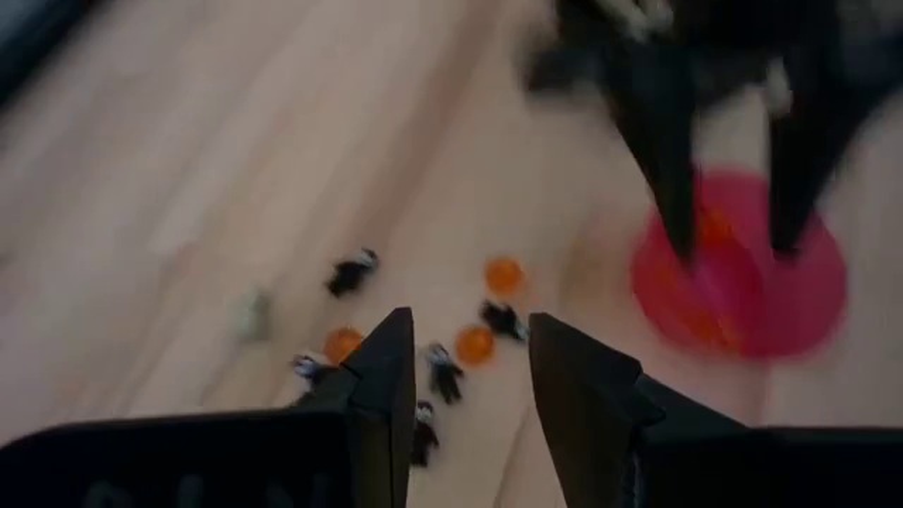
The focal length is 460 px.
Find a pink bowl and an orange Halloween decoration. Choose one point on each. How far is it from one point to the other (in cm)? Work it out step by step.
Pink bowl: at (754, 308), depth ≈ 29.8 cm
Orange Halloween decoration: at (343, 340), depth ≈ 26.9 cm
Offset in the image plane ≈ 26.3 cm
Depth offset = 29.8 - 26.9 = 2.9 cm
Total distance = √(offset in the image plane² + depth offset²) = √(26.3² + 2.9²) = 26.5 cm
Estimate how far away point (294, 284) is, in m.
0.28
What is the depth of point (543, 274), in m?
0.30
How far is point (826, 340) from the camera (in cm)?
29.6
